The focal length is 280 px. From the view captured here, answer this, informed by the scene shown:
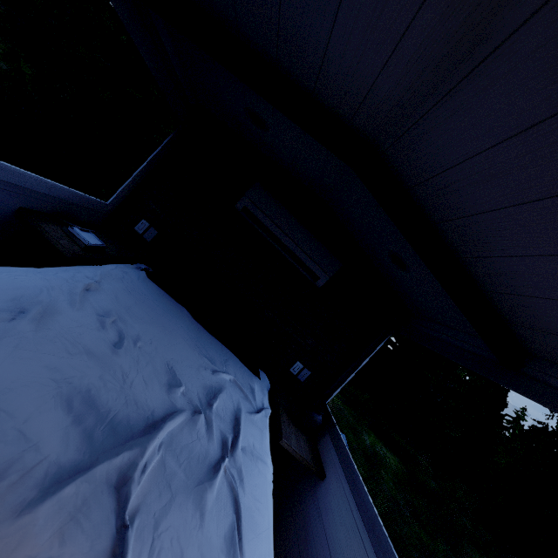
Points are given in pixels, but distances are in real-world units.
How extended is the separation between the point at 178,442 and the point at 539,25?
1646 millimetres

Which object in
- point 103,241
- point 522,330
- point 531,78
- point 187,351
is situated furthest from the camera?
point 103,241

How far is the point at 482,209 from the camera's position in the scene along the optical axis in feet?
3.60

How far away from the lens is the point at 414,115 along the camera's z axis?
1.06 m

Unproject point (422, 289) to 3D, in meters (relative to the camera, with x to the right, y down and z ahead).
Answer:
(1.08, 0.08, 2.09)

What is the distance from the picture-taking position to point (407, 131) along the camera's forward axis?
1144 mm

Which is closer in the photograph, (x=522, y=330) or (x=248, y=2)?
(x=248, y=2)

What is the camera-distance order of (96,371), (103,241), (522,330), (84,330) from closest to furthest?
1. (96,371)
2. (84,330)
3. (522,330)
4. (103,241)

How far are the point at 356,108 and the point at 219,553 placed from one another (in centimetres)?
175

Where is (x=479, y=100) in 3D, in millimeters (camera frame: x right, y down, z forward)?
(595, -528, 826)

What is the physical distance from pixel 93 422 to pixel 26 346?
0.35 m

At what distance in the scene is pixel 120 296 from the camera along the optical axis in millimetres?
1743

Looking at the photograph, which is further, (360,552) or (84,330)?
(360,552)

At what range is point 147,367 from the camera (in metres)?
1.36

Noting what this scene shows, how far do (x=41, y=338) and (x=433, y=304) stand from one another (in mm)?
2309

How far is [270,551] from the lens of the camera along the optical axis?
107 centimetres

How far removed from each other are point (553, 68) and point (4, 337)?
169 centimetres

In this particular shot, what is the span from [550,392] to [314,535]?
1.56 m

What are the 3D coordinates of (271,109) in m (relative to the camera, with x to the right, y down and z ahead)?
(-0.05, -1.05, 1.72)

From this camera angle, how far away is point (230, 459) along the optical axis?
1281 mm

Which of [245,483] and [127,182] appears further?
[127,182]

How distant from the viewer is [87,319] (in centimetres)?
131

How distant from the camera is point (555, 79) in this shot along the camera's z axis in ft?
2.14
